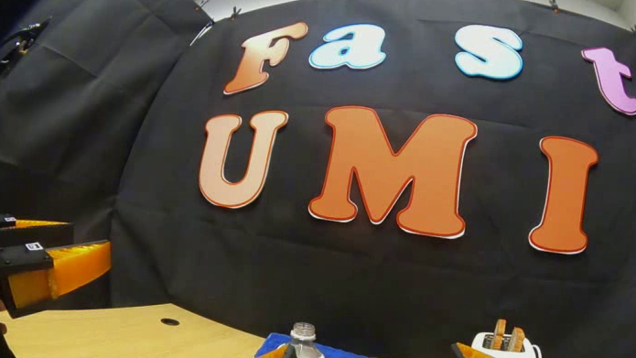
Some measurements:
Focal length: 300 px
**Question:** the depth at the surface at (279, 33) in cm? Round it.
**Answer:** Approx. 107cm.

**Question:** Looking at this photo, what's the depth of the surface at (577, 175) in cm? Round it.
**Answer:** Approx. 48cm.

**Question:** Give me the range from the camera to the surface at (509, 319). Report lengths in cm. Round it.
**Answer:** Approx. 46cm.

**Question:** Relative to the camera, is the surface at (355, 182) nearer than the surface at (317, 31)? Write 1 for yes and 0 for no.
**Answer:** 1

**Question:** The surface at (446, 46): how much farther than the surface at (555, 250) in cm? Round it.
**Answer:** Approx. 31cm.

